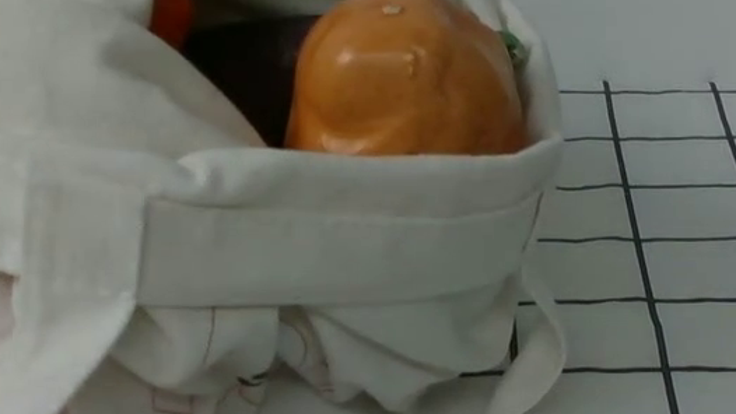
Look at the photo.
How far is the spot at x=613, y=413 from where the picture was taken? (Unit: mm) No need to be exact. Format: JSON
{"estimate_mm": 380}
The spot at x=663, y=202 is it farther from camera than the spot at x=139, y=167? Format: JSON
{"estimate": true}
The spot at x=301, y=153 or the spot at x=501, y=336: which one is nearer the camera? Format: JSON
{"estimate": "spot at x=301, y=153"}
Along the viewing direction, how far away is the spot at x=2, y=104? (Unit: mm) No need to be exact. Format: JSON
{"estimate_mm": 283}
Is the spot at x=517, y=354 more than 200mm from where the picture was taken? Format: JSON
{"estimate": true}
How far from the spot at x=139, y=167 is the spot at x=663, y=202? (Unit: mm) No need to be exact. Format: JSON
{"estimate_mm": 271}
